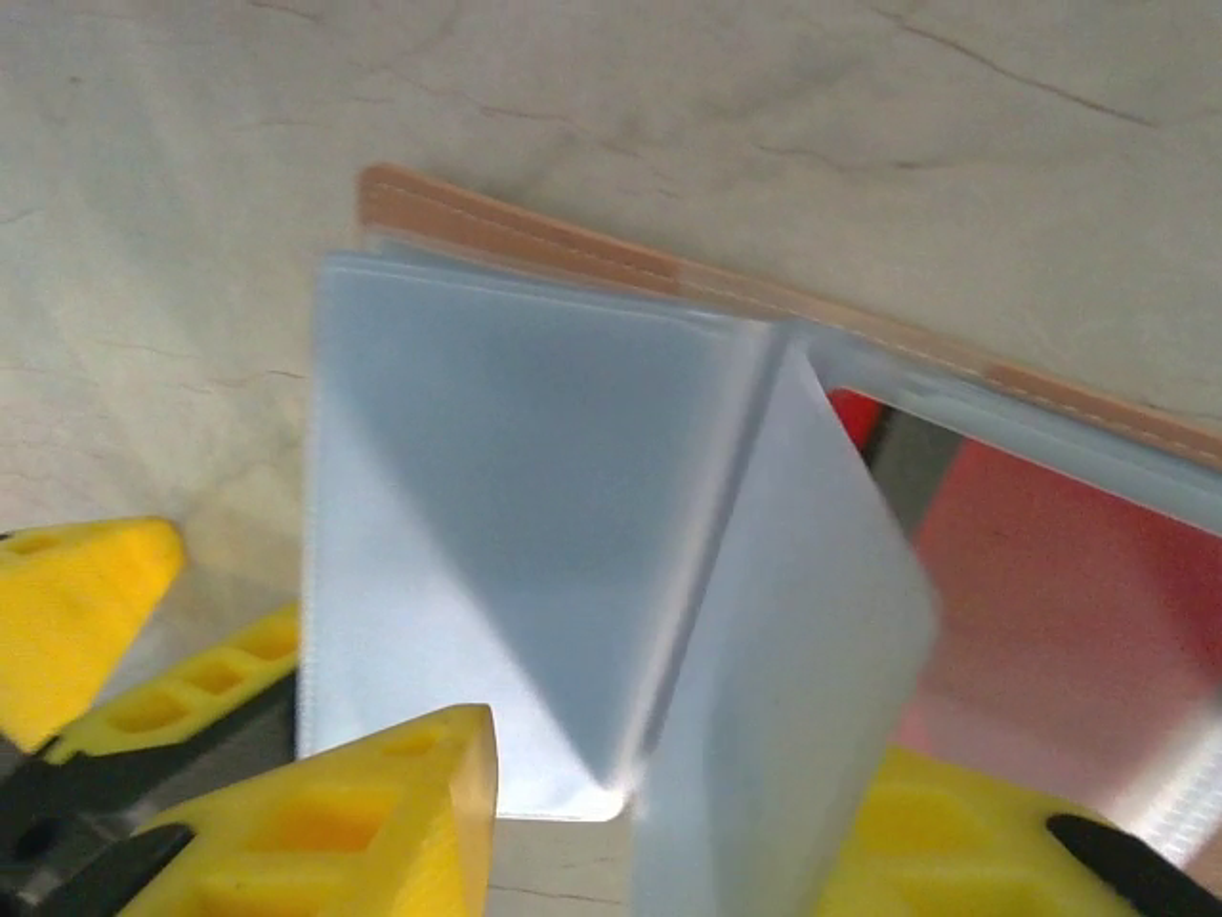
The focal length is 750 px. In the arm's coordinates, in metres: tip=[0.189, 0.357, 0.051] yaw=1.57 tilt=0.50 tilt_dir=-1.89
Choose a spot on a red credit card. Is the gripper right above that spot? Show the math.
Red credit card: at (1070, 575)
Spot straight below the gripper: (689, 647)
Error right in the picture ≈ 0.048 m
Error up in the picture ≈ 0.018 m
Picture right, in the arm's axes = (cos(yaw), sin(yaw)) = (cos(1.57), sin(1.57)) = (0.001, 1.000)
Picture up, in the arm's axes = (-sin(yaw), cos(yaw)) = (-1.000, 0.001)
Move = error right × picture right + error up × picture up = 0.048 × (0.001, 1.000) + 0.018 × (-1.000, 0.001) = (-0.018, 0.048) m
Target = tip + move = (0.189, 0.357) + (-0.018, 0.048) = (0.171, 0.405) m
Length of the move = √((-0.018)² + 0.048²) = 0.051 m
Lined up (within 0.02 m)? 0.051 ≥ 0.02, so no
